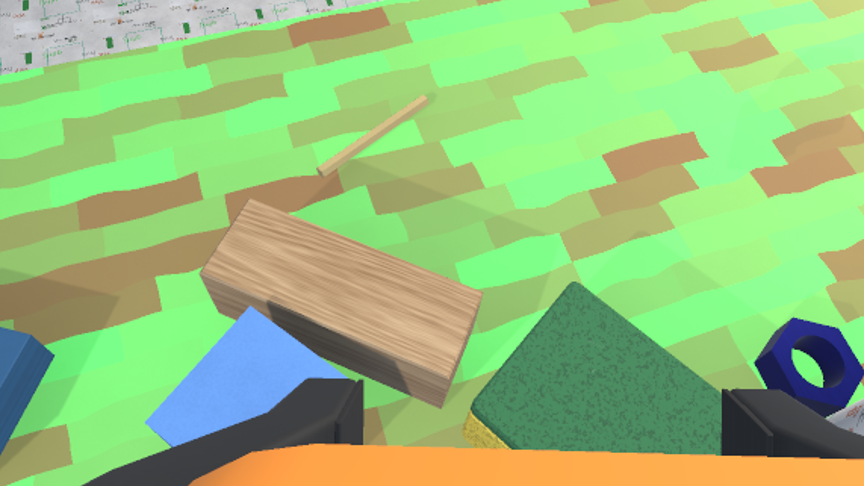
**Is the nut on the gripper's right or left side?
Options: left | right**
right

**Forward distance along the approach axis, fingertips to the block at pixel column 344, row 300?
Options: 7.8 centimetres | 13.3 centimetres**
13.3 centimetres

**Is the gripper going to be short of the block at pixel column 238, row 380 even after moving 20 centimetres in the direction it points?
Options: No | Yes**
No

**What distance lies between the sponge at pixel column 593, row 389 and the tips of the gripper?
Options: 13.2 centimetres | 48.9 centimetres | 25.4 centimetres | 6.9 centimetres**
13.2 centimetres

